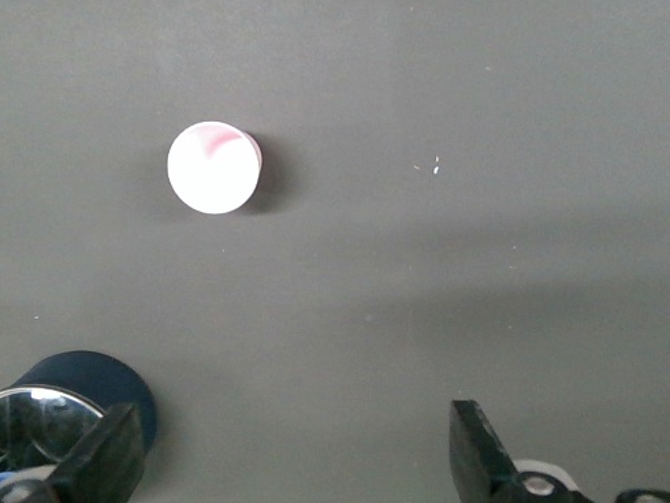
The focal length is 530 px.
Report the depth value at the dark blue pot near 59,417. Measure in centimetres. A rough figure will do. 51 cm
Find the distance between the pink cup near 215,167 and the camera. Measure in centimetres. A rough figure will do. 50 cm
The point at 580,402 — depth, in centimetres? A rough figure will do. 57 cm
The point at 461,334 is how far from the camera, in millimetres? 553 mm
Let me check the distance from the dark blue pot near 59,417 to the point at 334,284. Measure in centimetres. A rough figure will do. 29 cm
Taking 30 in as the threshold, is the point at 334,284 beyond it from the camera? no
